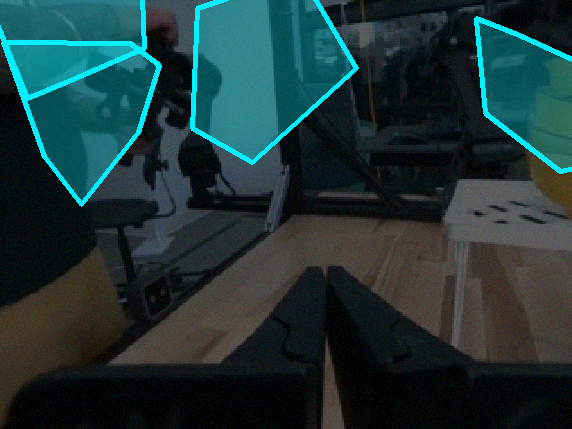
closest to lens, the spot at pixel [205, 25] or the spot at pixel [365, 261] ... the spot at pixel [365, 261]
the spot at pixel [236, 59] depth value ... 307.4 cm
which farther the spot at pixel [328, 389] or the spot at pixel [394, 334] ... the spot at pixel [328, 389]
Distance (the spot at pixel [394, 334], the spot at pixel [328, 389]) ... 32.1 cm
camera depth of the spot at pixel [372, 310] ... 7.5 cm
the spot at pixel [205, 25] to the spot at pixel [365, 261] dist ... 297.1 cm
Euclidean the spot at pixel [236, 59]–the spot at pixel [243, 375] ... 330.8 cm
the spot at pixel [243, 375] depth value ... 3.4 cm
